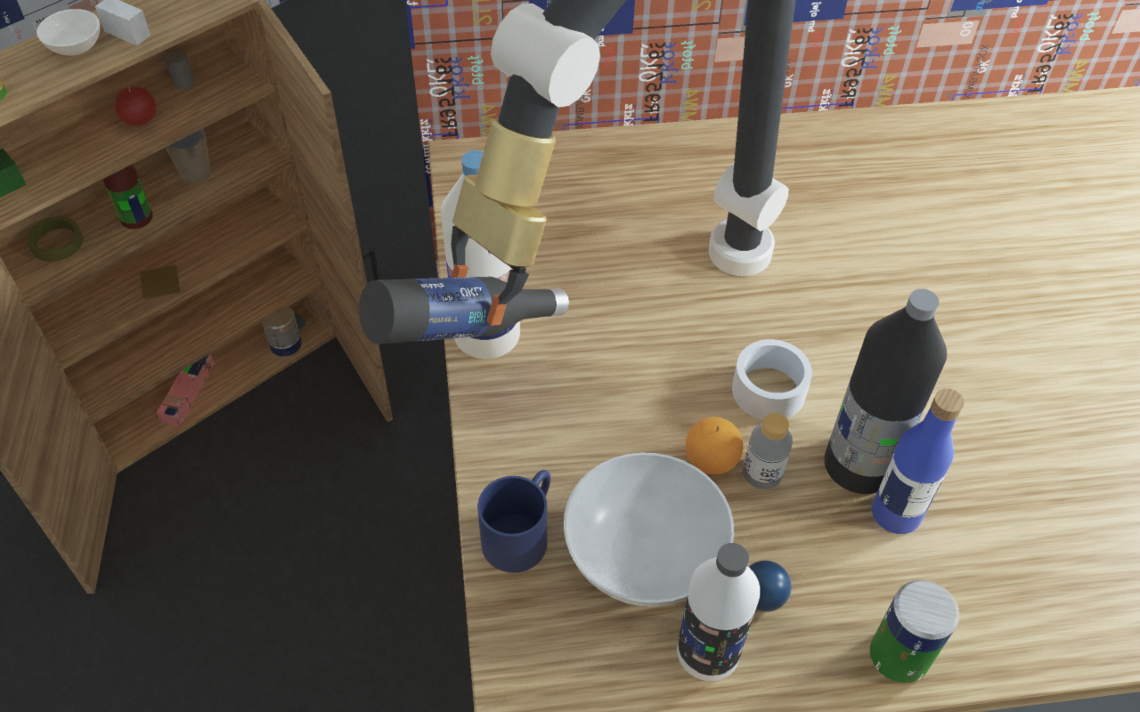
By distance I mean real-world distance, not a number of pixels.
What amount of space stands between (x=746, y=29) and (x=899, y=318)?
37.3cm

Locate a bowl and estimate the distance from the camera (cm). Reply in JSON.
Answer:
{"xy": [646, 527], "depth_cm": 136.4}

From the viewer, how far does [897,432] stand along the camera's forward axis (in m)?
1.297

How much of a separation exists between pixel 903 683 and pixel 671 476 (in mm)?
341

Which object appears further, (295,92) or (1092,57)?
(295,92)

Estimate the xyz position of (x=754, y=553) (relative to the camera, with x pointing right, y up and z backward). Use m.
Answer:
(0.216, -0.230, -1.350)

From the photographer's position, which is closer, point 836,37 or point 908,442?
point 908,442

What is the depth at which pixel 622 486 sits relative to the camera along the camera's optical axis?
137.0 cm

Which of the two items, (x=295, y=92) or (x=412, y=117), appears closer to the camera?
(x=295, y=92)

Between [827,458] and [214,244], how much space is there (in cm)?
149.9

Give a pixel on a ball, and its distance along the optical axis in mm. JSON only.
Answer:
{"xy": [771, 585], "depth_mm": 1265}

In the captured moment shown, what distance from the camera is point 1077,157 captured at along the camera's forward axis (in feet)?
5.819

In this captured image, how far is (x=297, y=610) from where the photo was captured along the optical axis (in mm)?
2320

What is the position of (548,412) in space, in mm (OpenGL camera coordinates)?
(-28, -72, -1468)

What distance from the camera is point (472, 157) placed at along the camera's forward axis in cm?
130.2

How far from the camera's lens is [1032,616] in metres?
1.305

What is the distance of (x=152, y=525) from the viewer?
95.77 inches

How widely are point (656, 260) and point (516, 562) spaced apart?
1.713 feet

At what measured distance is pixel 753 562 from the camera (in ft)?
4.260
